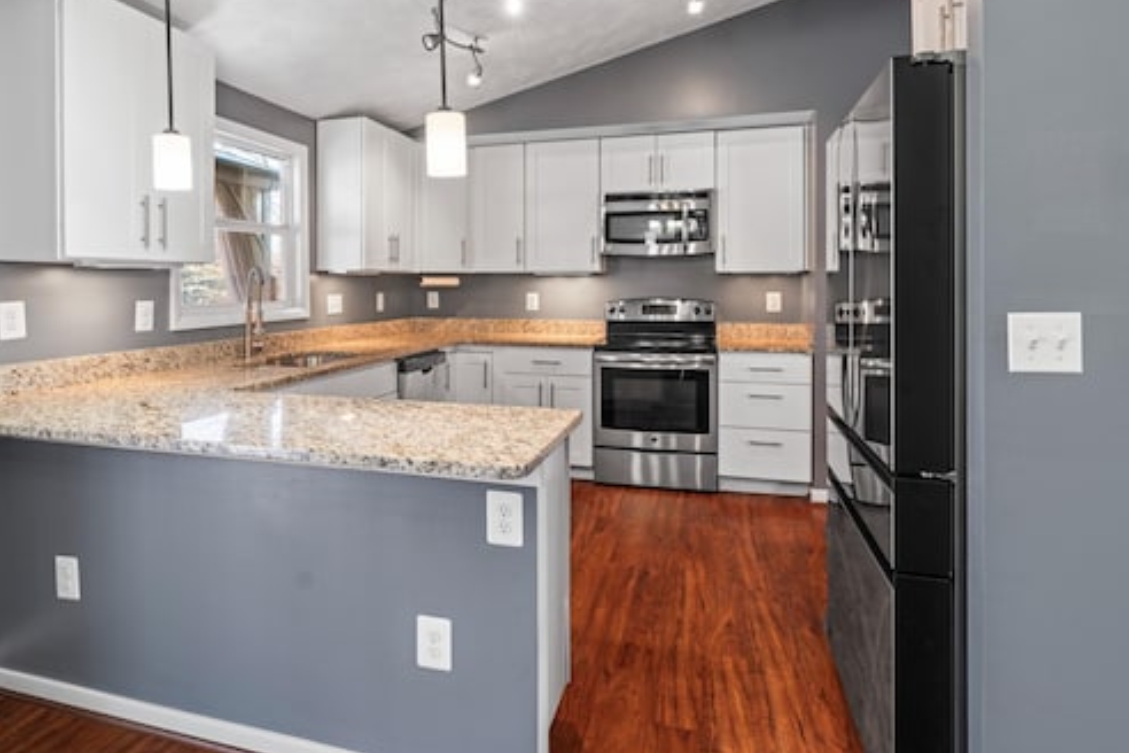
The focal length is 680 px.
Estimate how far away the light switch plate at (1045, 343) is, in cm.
136.9
